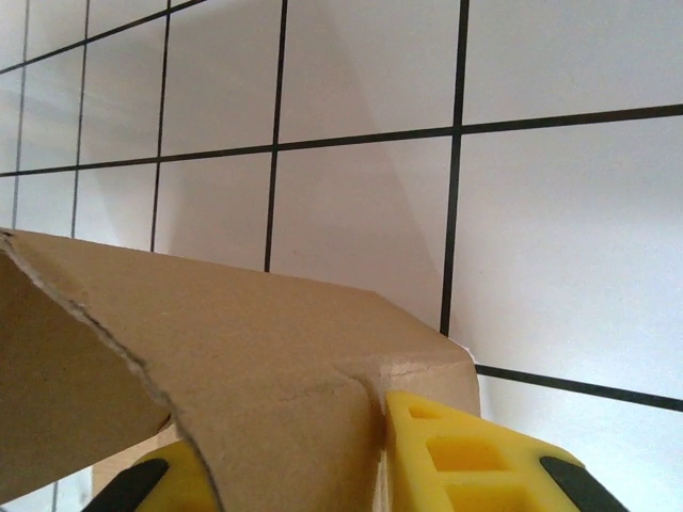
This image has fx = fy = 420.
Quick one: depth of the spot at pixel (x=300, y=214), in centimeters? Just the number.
22.1

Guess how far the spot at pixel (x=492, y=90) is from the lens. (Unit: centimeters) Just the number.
17.4

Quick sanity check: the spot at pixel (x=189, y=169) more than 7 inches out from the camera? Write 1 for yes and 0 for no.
1

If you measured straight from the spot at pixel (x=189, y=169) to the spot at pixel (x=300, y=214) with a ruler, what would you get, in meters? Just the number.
0.093

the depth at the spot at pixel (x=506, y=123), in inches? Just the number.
6.7

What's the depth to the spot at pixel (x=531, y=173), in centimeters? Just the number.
16.5

